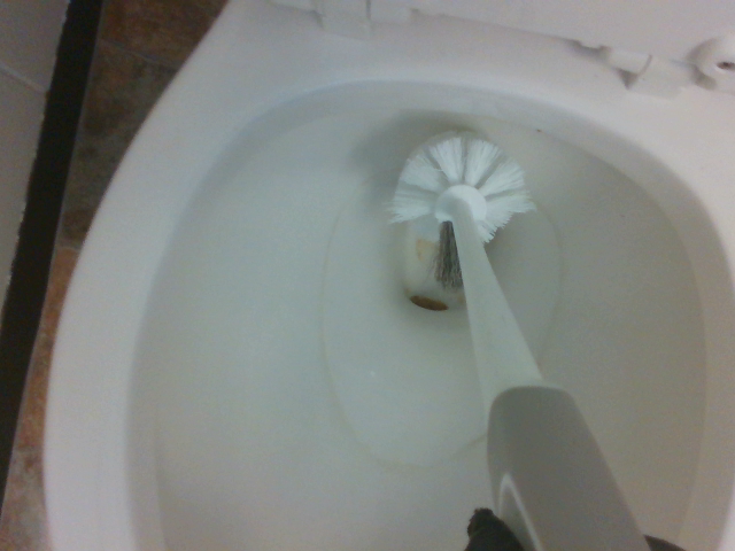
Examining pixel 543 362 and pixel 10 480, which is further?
pixel 10 480

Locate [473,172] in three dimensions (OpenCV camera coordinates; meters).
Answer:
(0.063, -0.057, 0.420)

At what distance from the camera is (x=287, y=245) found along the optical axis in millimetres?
465

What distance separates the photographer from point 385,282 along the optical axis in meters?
0.55

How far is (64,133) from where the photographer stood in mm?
692

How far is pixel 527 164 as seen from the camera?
1.428 ft

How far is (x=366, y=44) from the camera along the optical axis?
1.088 feet

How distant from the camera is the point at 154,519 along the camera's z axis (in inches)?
13.51

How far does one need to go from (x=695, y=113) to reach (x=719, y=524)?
0.19 m

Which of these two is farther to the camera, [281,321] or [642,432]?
[281,321]

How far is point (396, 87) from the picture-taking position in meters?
0.34

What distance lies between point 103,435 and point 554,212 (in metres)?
0.31

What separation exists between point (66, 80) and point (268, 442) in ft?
1.44

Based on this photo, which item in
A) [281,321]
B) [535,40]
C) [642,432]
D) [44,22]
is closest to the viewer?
[535,40]

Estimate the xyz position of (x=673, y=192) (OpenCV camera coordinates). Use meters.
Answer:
(0.144, -0.036, 0.332)

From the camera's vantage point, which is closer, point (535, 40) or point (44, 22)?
point (535, 40)

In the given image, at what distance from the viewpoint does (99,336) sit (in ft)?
1.09

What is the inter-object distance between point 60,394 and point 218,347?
0.345 feet

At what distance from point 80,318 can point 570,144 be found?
0.27 m

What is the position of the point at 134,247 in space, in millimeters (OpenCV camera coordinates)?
(-113, -10, 337)

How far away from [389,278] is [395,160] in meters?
0.12

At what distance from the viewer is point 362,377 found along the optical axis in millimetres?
509

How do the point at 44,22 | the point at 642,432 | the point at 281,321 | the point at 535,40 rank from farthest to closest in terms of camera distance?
the point at 44,22, the point at 281,321, the point at 642,432, the point at 535,40
